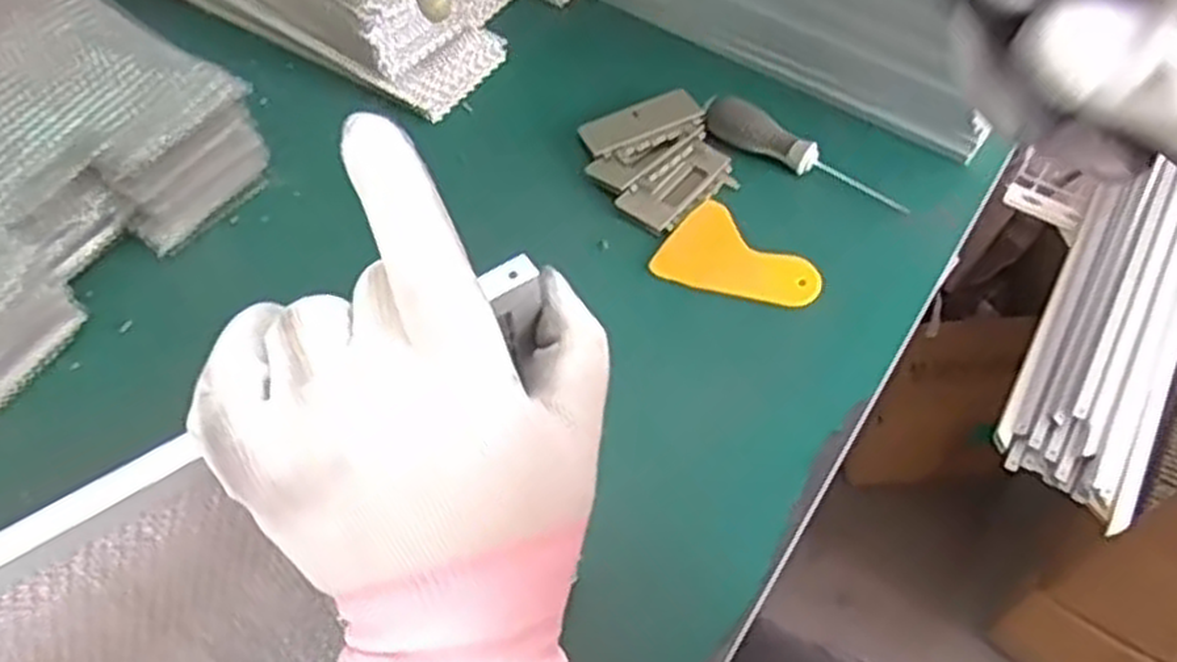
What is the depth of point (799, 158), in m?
0.637
